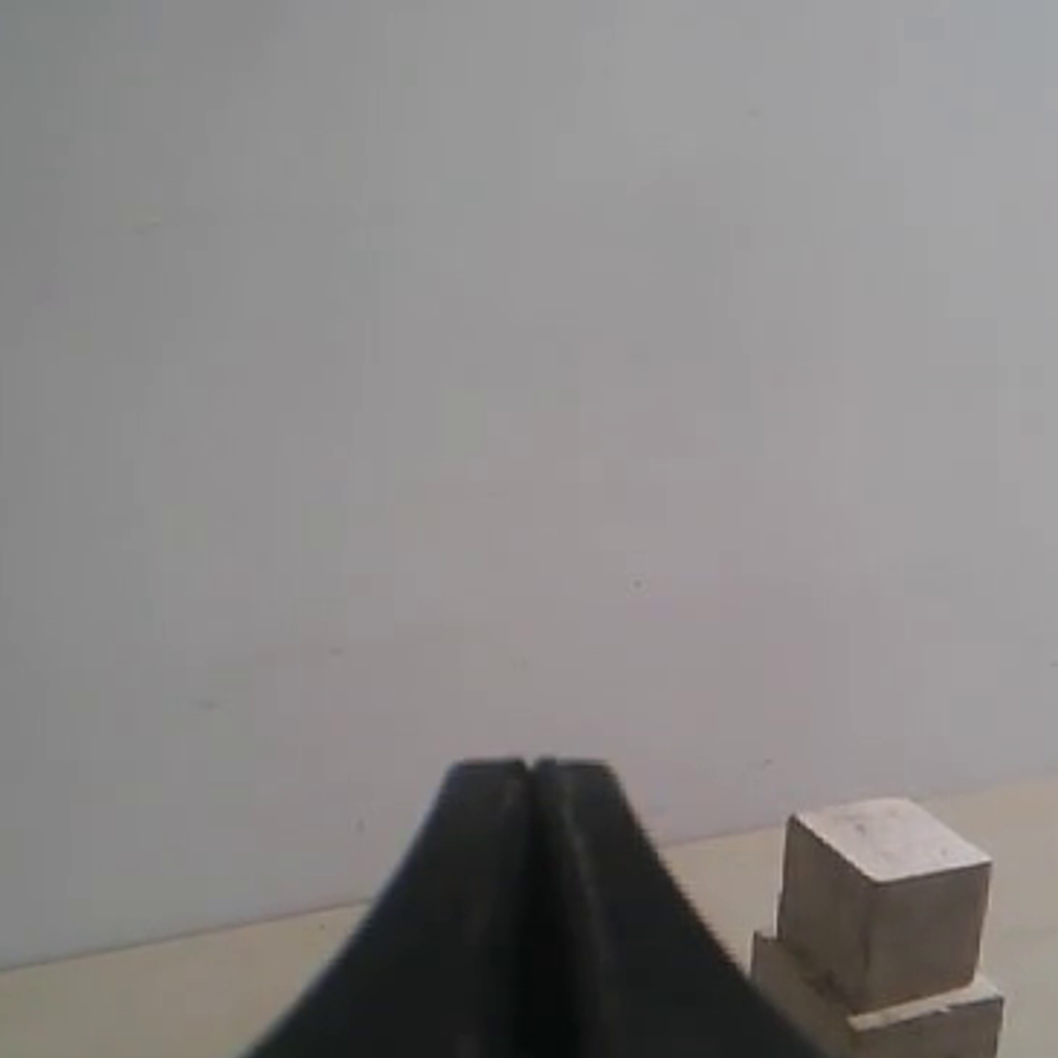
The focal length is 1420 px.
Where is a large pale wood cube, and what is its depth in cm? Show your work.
Location: (885, 897)
Edges: (875, 1005), (892, 800)
Size in pixels = √((892 − 875)² + (1005 − 800)²) = 206 px
True size ≈ 5.5 cm
Distance = focal length × true size / size in pixels = 1420 × 5.5 / 206 = 37.9 cm
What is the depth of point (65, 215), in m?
0.612
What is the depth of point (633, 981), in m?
0.082
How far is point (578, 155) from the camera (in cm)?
69.4
